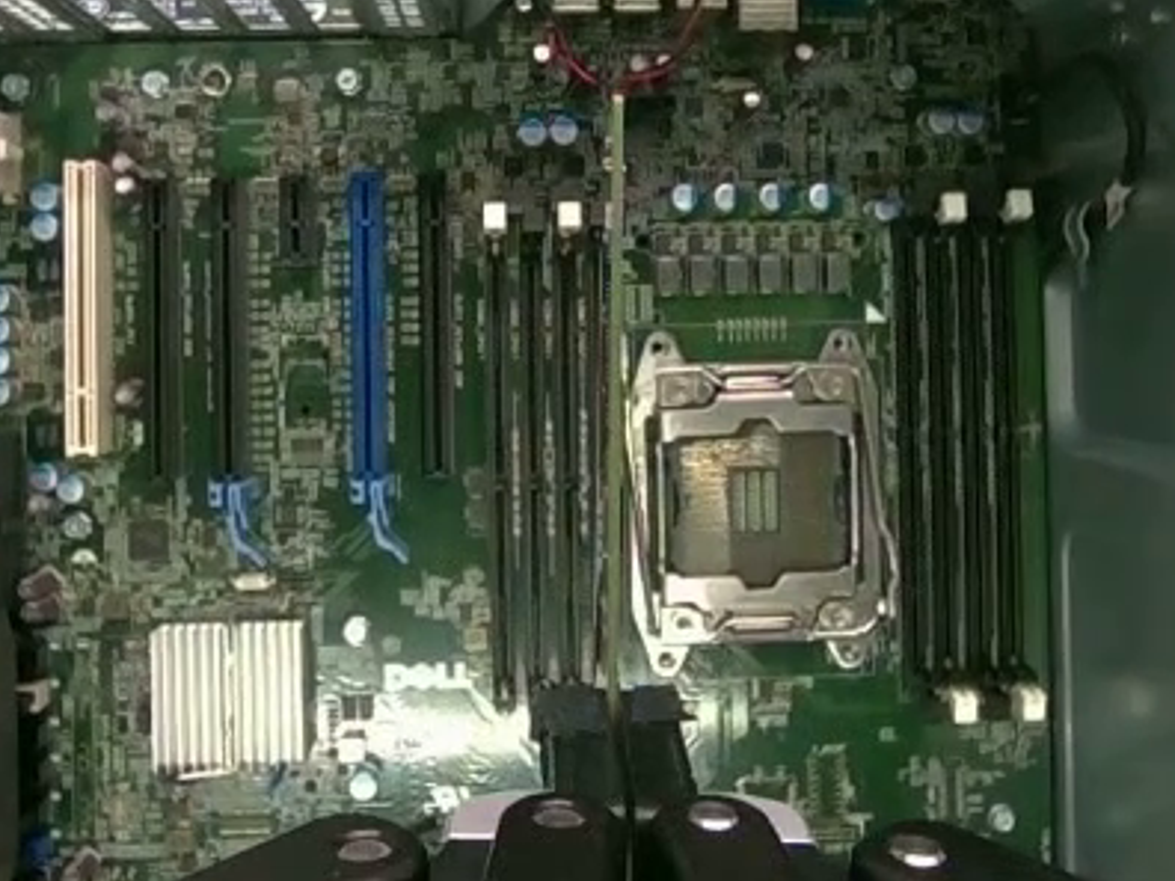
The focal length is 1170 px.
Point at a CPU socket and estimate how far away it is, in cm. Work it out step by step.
Location: (764, 541)
Opposite edges: (753, 364), (766, 643)
Span in the image = sqrt((766 - 753)^2 + (643 - 364)^2) = 279 px
True span: about 8.3 cm
Depth = focal length * true span / span in the image = 1170 * 8.3 / 279 = 34.8 cm
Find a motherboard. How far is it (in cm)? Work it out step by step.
Location: (307, 348)
Opposite edges: (31, 473), (1039, 394)
Span in the image = sqrt((1039 - 31)^2 + (473 - 394)^2) = 1011 px
True span: about 30.4 cm
Depth = focal length * true span / span in the image = 1170 * 30.4 / 1011 = 35.2 cm
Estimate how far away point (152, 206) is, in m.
0.34
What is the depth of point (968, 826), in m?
0.35
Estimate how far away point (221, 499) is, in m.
0.34
